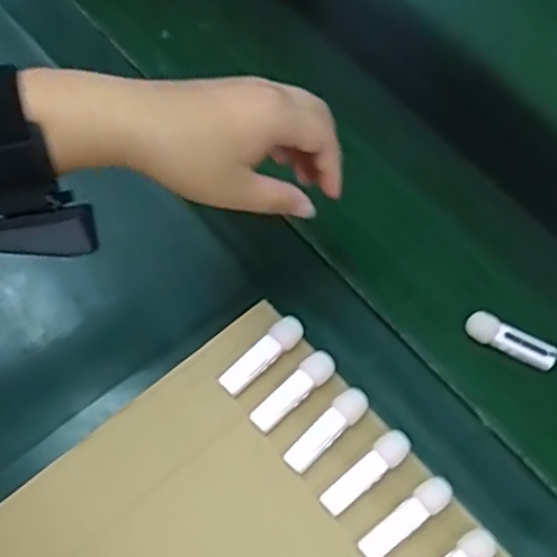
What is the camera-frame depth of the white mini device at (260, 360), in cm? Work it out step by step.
Edge pixels: (224, 388), (300, 321)
Physical span parallel to the image plane ≈ 6.7 cm
Span in pixels = √((300 − 224)² + (388 − 321)²) = 101 px
Focal length ≈ 690 px
Depth = focal length × physical span / span in pixels = 690 × 6.7 / 101 = 45.8 cm
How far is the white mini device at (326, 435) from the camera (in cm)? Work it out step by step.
Edge pixels: (289, 466), (363, 392)
Physical span parallel to the image plane ≈ 6.6 cm
Span in pixels = √((363 − 289)² + (466 − 392)²) = 105 px
Depth = focal length × physical span / span in pixels = 690 × 6.6 / 105 = 43.4 cm
